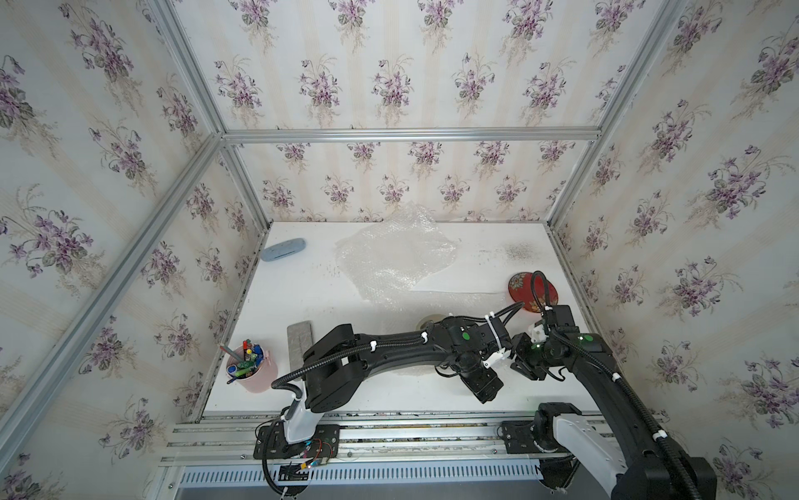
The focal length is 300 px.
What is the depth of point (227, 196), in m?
1.017
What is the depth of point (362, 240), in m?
1.135
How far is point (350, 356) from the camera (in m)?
0.487
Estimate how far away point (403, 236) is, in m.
1.168
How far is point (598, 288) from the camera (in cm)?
103.0
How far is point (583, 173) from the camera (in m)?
1.067
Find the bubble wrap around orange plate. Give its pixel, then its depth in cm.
(408, 241), 114.5 cm
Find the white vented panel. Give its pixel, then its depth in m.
(502, 472), 0.710 m
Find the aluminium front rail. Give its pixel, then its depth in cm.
(368, 437), 76.0 cm
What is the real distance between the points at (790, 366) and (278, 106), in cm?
128.9
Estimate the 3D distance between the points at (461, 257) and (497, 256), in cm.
13.7
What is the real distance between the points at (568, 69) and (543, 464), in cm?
103.1
